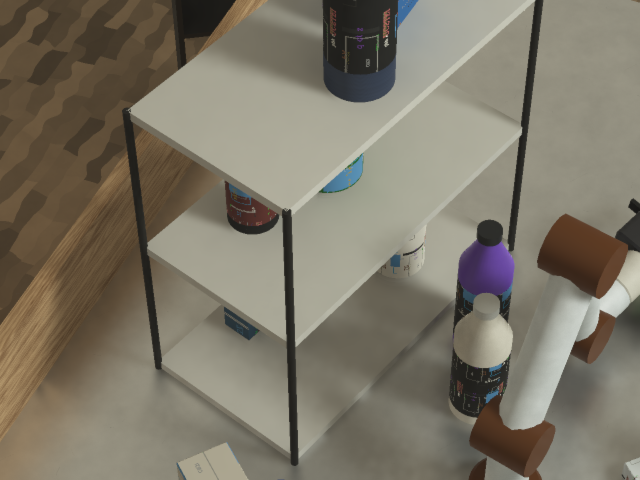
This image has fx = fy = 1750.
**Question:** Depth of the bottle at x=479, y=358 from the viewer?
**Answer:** 1.99m.

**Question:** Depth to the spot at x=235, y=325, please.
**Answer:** 2.16m.

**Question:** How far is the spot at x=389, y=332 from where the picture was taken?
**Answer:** 2.17m.

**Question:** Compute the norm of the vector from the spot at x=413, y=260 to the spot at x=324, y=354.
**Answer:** 0.17m.

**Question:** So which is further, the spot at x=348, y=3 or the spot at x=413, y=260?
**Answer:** The spot at x=413, y=260.

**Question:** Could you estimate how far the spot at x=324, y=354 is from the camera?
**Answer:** 2.14m.

